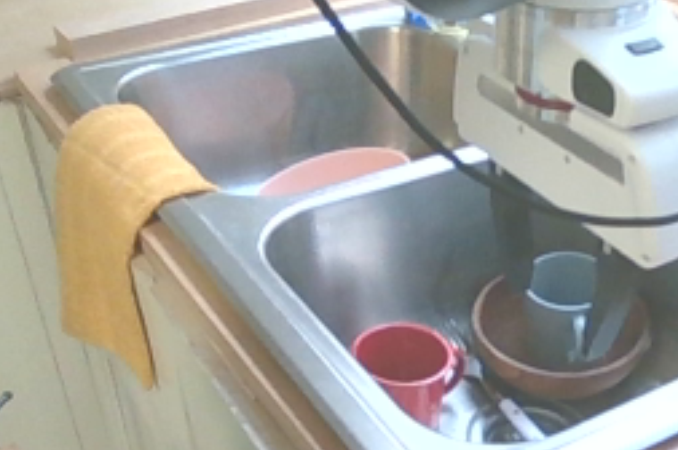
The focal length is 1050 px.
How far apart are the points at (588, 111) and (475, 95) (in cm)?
12.8
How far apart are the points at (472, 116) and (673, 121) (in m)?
0.169
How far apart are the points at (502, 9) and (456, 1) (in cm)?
2.6
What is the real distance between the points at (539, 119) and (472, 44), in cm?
7.1
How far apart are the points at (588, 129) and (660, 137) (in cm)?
5.6
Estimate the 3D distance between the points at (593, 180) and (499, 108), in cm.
9.2
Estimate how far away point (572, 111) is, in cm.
56.5
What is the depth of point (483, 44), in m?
0.622
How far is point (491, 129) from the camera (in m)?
0.646
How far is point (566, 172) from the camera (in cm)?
59.1
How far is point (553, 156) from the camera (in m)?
0.598
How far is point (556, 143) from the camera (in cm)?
59.1
